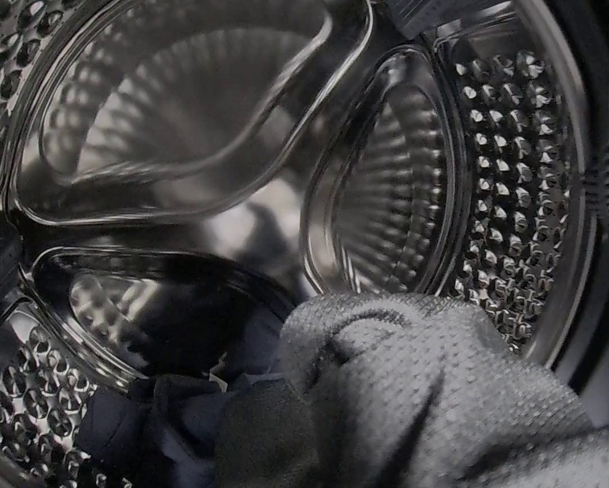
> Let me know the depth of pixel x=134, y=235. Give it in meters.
0.271 m
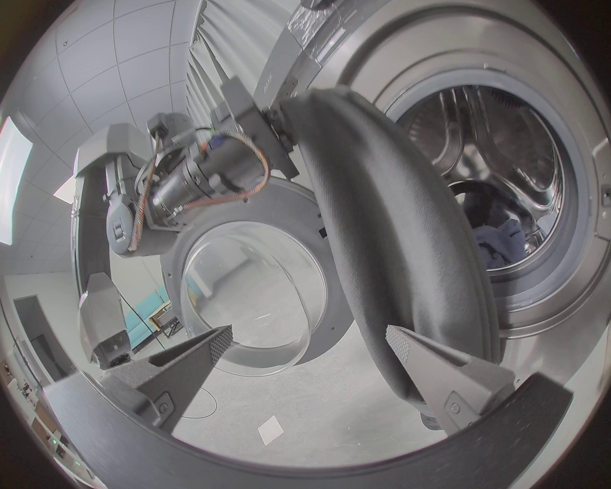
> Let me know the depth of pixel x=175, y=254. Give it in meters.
0.279 m
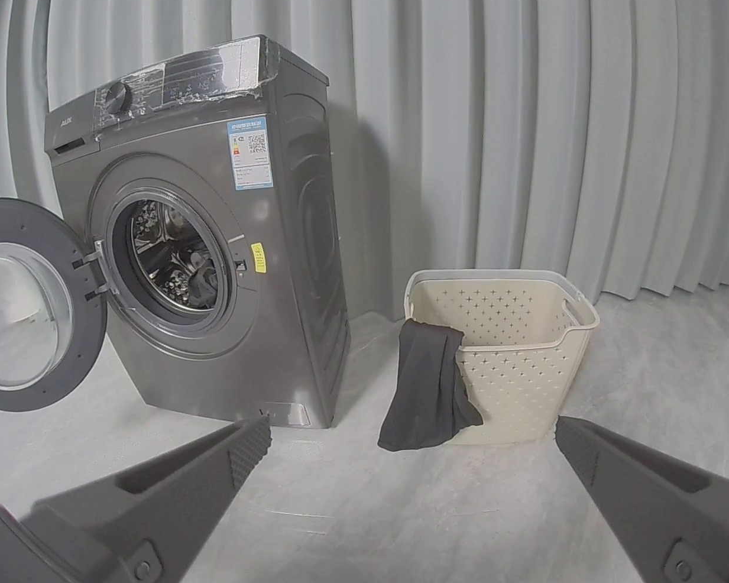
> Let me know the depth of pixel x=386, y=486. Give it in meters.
0.614 m
